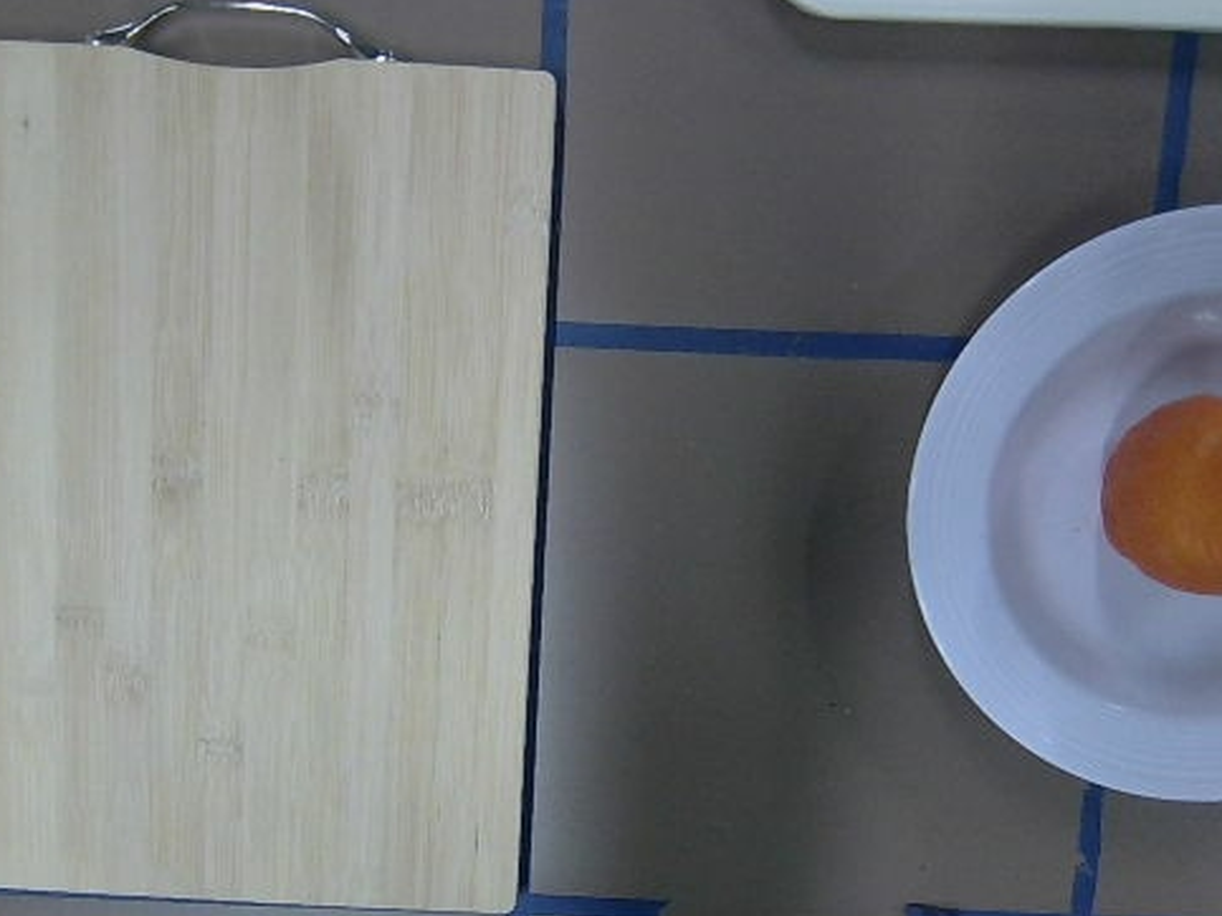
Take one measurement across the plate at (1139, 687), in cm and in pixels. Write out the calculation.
True size ≈ 21.8 cm
Opposite edges: (1146, 221), (1146, 795)
Size in pixels = 795 − 221 = 574 px
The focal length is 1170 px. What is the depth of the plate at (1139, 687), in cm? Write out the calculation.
Distance = focal length × true size / size in pixels = 1170 × 21.8 / 574 = 44.4 cm
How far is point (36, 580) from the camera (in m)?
0.468
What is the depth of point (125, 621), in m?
0.470
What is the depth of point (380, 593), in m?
0.468
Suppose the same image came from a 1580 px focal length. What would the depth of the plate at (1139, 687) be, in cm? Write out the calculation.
Distance = focal length × true size / size in pixels = 1580 × 21.8 / 574 = 60.0 cm
